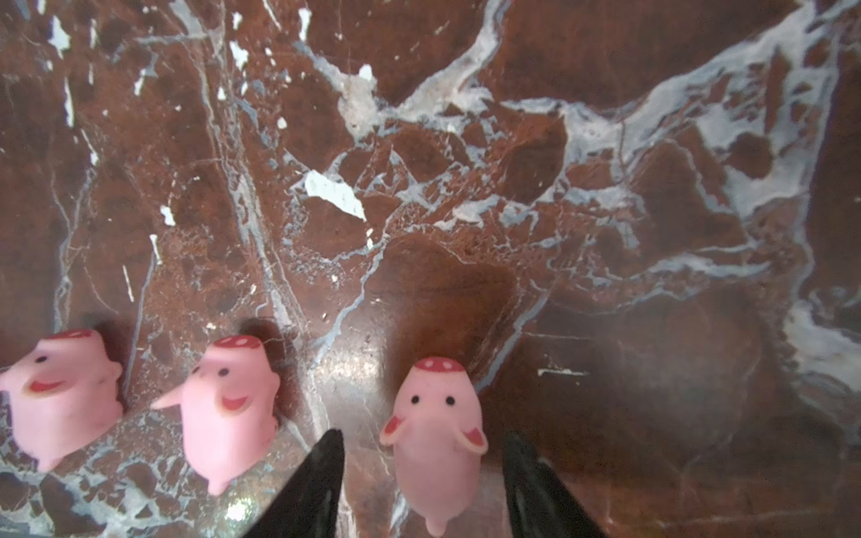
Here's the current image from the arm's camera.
<question>If the robot turned its wrist camera as little as possible so that the pale-pink plastic pig at (61, 383) ended up dead centre, would it turn left or right?</question>
<answer>left</answer>
<question>Which side of the pink pig at (435, 434) would I tap, left or right as seen in the image, to move it farther from the pale-pink plastic pig at (61, 383)?</question>
<answer>left</answer>
